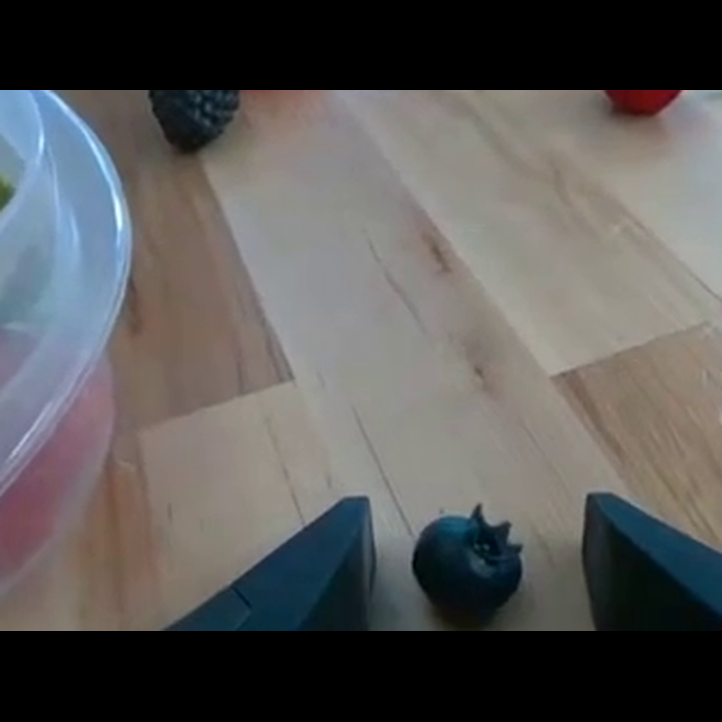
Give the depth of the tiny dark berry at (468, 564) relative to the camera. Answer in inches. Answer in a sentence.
Its depth is about 3.9 in.
